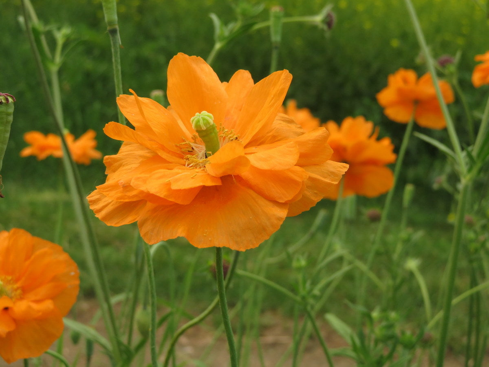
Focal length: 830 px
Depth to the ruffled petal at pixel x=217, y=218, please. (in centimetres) about 20.0 centimetres
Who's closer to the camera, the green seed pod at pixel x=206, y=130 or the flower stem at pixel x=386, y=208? the green seed pod
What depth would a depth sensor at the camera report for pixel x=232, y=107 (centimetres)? about 23.4 centimetres
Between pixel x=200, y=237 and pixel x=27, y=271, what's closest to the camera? pixel x=200, y=237
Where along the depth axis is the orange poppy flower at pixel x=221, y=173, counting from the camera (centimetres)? about 20.0 centimetres
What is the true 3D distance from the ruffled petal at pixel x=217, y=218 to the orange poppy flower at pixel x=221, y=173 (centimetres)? about 1.1 centimetres
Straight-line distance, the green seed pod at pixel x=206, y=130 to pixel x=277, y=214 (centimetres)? about 3.1 centimetres
